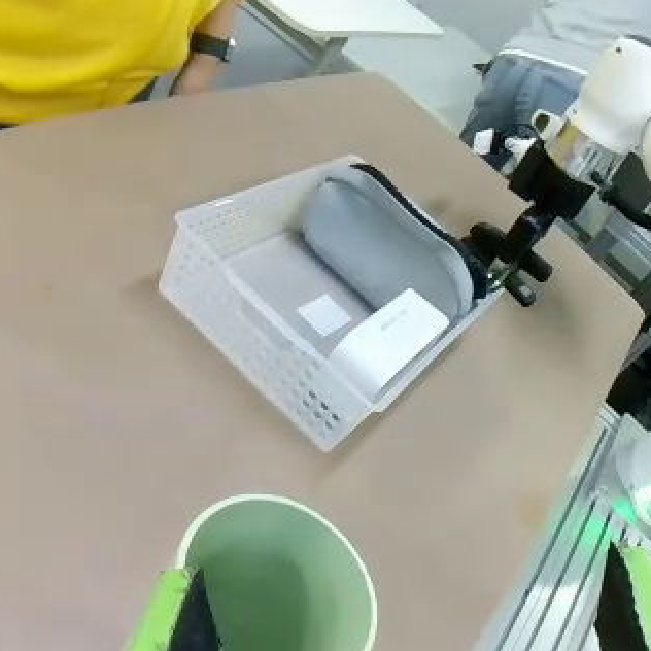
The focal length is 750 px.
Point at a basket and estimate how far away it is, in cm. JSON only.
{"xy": [217, 279], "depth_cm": 54.9}
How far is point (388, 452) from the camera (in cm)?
61.2
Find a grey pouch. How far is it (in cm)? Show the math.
Location: (363, 227)
Edges: (317, 188), (462, 314)
Size in the image = √((462 − 317)² + (314 − 188)²) = 192 px
Real size ≈ 18.2 cm
Distance = focal length × real size / size in the image = 750 × 18.2 / 192 = 71.1 cm
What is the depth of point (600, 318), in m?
1.000
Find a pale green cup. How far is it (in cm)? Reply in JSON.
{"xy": [291, 592], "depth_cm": 34.2}
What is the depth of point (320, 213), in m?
0.712
